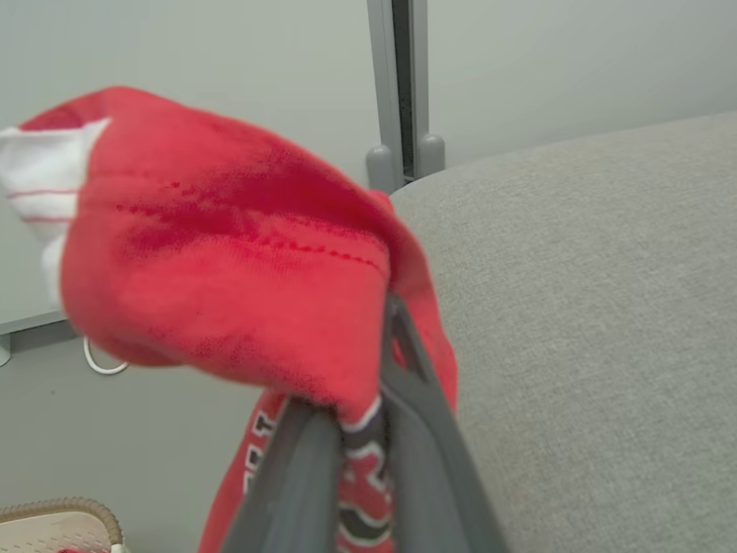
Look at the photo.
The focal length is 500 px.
Input: Relative to the point at (163,513), how far back does the point at (82,388) sit? Reply in plain English.
Output: 15.9 cm farther.
Input: In terms of depth, which comes first from the camera: the point at (174,73) or the point at (715,350)? Reply in plain English.
Output: The point at (715,350), by the look of it.
Input: Along the viewing direction, how far away is the point at (337,56)? Reply in plain English.
Output: Maybe 63.4 cm.
